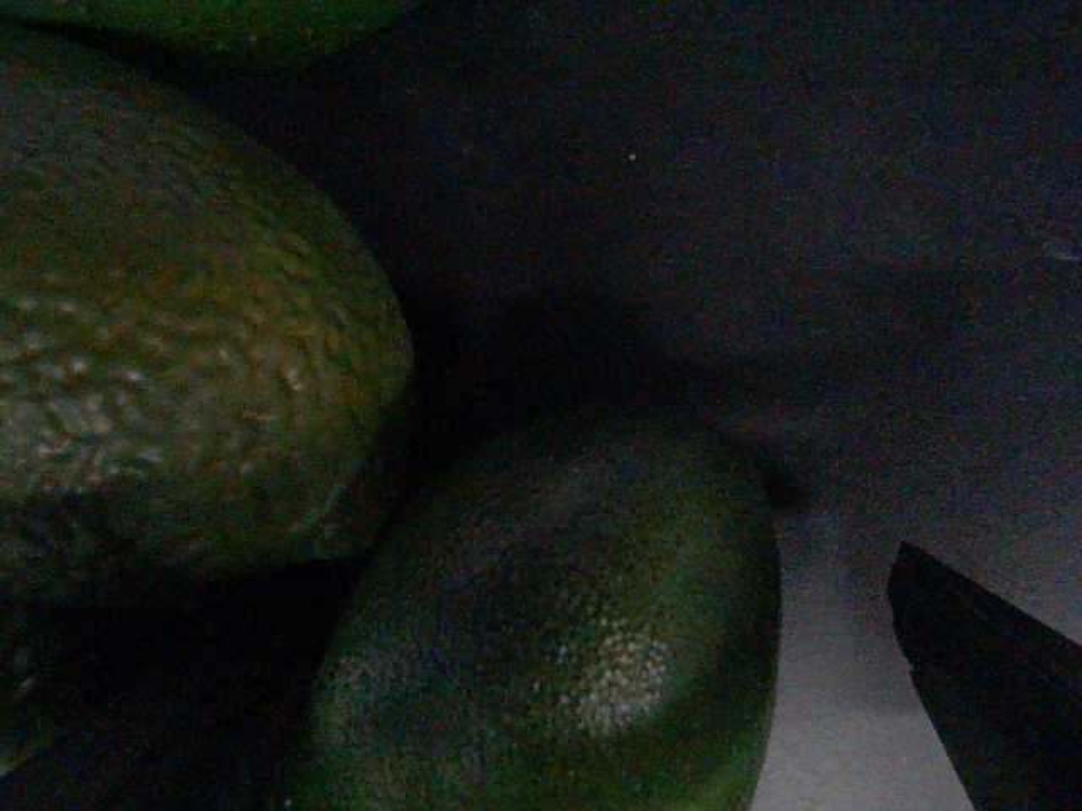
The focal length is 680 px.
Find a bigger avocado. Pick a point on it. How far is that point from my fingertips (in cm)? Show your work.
Where the fingertips would meet: at (594, 564), depth ≈ 10.0 cm
Bigger avocado: at (168, 320), depth ≈ 6.5 cm
Ahead = object depth - fingertip depth = 6.5 - 10.0 = -3.5 cm
Right of the fingertips ≈ -4.4 cm
Down from the fingertips ≈ -3.2 cm
Total distance = √(ahead² + right² + down²) = √((-3.5)² + (-4.4)² + (-3.2)²) = 6.5 cm
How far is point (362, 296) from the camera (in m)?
0.08
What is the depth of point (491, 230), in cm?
11.8
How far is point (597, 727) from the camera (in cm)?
6.6
